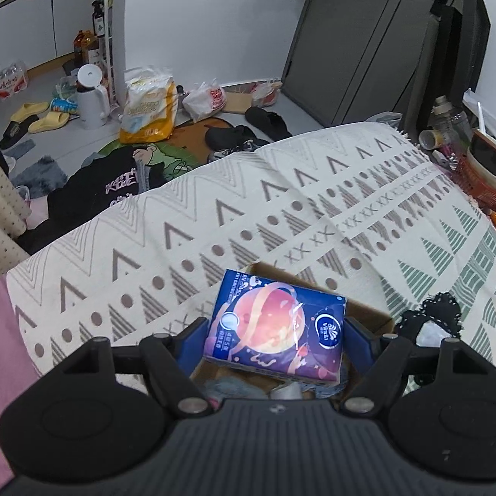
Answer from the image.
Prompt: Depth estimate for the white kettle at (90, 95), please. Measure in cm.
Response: about 86 centimetres

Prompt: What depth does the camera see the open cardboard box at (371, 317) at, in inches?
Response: about 10 inches

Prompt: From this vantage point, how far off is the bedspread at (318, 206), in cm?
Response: about 44 centimetres

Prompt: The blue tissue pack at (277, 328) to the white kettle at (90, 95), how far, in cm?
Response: about 128 centimetres

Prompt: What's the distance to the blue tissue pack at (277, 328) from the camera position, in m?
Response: about 0.13 metres

